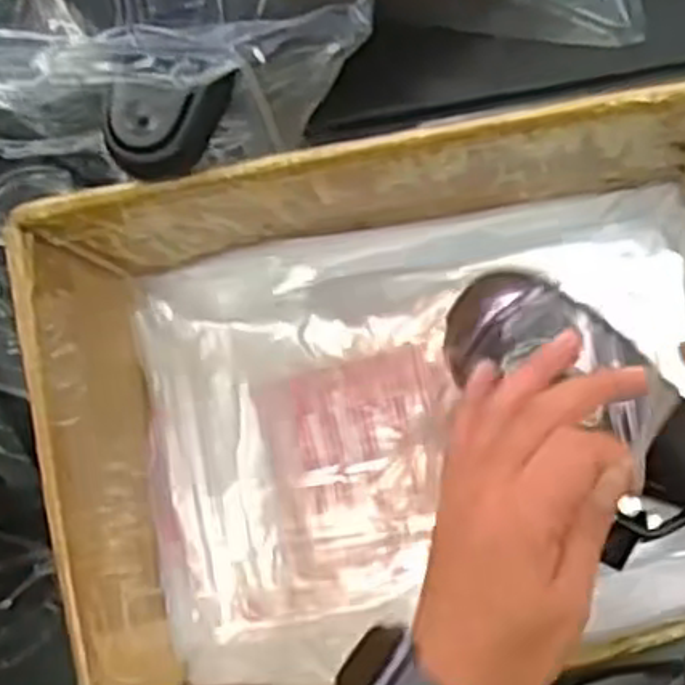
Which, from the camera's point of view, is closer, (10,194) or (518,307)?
(518,307)

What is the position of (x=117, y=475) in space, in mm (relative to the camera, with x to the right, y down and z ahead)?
(-141, 85, 680)

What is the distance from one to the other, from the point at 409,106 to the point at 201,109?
235 mm

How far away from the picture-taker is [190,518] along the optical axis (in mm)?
726

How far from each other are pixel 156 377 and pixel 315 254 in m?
0.137

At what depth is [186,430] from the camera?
736 millimetres

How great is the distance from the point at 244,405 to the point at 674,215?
1.054 feet

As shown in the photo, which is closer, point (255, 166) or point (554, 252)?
point (255, 166)

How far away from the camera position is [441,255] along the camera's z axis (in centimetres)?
74.2

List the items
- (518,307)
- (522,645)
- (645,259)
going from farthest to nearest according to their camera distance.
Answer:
(645,259), (518,307), (522,645)

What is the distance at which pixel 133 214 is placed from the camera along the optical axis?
0.621 metres

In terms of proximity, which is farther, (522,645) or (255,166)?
(255,166)

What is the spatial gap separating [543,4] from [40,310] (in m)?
0.390

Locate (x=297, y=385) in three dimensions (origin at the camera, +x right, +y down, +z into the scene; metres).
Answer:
(-0.030, 0.031, 0.742)

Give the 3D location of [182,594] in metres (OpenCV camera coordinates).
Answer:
(-0.106, 0.169, 0.707)

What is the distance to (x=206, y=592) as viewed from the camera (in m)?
0.720

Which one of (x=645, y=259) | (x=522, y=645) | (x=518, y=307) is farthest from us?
(x=645, y=259)

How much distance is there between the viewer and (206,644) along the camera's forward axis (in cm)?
70.5

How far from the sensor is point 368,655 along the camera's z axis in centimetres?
46.4

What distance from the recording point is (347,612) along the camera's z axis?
70.9 cm

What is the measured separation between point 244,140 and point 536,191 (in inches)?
7.47

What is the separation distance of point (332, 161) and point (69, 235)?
0.546ft

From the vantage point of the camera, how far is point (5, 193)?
73.5 cm
